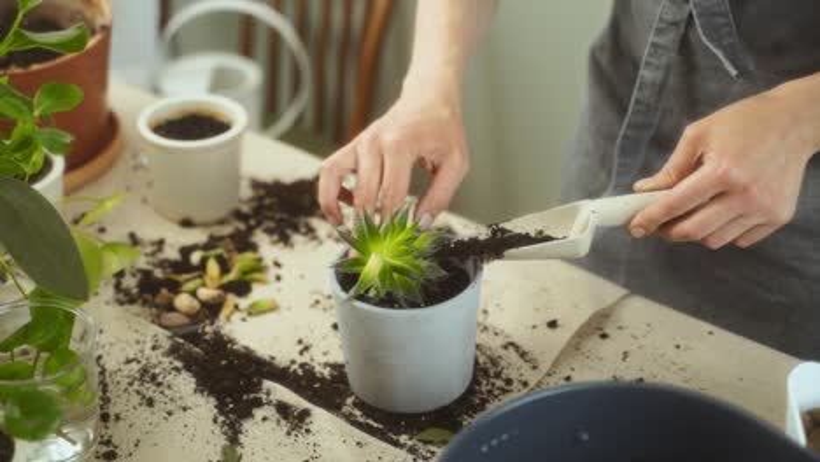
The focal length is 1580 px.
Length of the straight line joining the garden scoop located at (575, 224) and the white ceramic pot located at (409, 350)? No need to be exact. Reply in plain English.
Around 17 centimetres.
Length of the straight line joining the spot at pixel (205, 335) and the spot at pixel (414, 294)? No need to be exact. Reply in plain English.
Around 23 centimetres.
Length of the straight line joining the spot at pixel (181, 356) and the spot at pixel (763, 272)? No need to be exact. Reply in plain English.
Around 57 centimetres.
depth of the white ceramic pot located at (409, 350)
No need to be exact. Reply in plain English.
130 centimetres, roughly.
